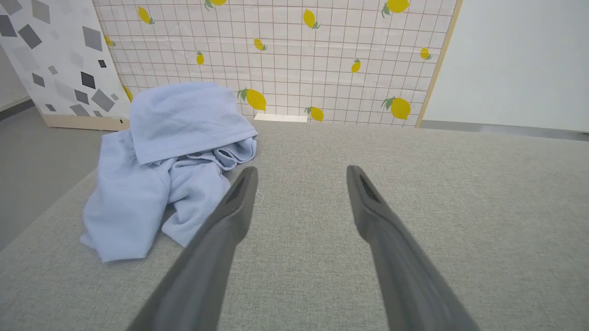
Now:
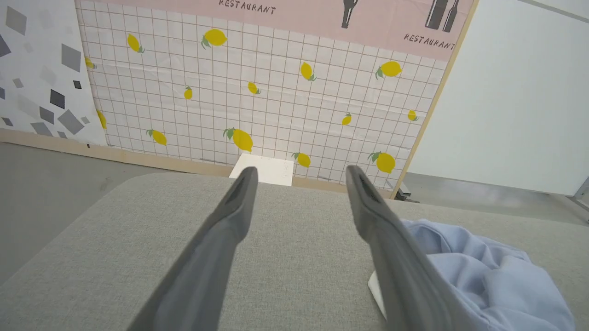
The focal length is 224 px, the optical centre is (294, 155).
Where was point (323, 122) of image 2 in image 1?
[332, 72]
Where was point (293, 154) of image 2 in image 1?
[306, 109]
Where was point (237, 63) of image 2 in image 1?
[241, 20]
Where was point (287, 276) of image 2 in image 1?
[284, 175]
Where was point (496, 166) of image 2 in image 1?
[526, 105]
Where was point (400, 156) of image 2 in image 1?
[415, 99]
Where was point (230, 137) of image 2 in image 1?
[244, 98]
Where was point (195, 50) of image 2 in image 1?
[200, 13]
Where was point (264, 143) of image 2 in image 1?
[276, 100]
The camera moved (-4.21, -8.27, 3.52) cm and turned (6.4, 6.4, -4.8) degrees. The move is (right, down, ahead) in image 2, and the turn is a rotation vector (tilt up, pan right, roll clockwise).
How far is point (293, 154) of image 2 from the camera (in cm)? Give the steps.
Match in image 1: (306, 109)
Lens distortion: small
With the camera's turn undone = (306, 109) rotated by (-6.4, -6.4, 4.8) degrees = (284, 135)
Parallax in y = 135 - 154 = -19 px
Pixels from centre = 135 - 155 = -20 px
Depth = (focal length * move down - pixels from centre * move ahead) / parallax = (224 * (-8.27) - (-20) * 3.52) / (-19) = (-1852.48 - (-70.4)) / (-19) = -1782.08 / (-19) = 93.8 cm
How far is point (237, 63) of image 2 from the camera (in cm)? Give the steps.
Match in image 1: (241, 20)
Lens distortion: small
With the camera's turn undone = (241, 20) rotated by (-6.4, -6.4, 4.8) degrees = (228, 44)
Parallax in y = 44 - 63 = -19 px
Pixels from centre = 44 - 155 = -111 px
Depth = (focal length * move down - pixels from centre * move ahead) / parallax = (224 * (-8.27) - (-111) * 3.52) / (-19) = (-1852.48 - (-390.72)) / (-19) = -1461.76 / (-19) = 76.9 cm
